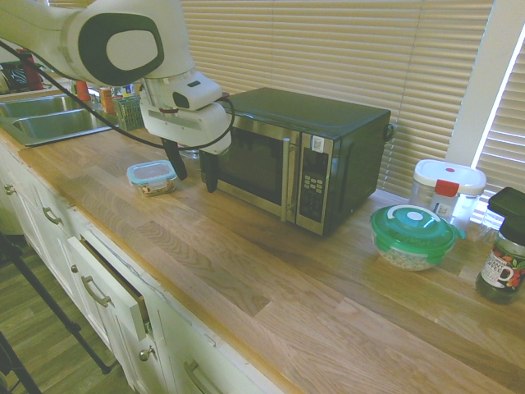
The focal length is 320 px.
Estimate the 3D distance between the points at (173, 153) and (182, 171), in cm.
4.6
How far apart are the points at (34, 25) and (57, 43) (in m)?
0.044
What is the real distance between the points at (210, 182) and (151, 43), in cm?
25.2
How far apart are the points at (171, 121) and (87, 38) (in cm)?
19.3
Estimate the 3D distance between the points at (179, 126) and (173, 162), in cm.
10.7
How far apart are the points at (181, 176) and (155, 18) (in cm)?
30.0
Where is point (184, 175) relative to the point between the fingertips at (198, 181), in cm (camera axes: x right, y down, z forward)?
-3.2, -1.4, 1.9
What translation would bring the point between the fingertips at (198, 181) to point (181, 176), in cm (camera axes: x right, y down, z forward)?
-3.7, -1.1, 1.5
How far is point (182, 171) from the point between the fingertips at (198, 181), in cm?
4.2
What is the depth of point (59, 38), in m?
0.414
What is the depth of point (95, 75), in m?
0.408
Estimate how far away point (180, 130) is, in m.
0.554
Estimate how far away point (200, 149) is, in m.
0.561
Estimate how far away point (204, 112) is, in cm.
49.2
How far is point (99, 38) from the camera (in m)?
0.383
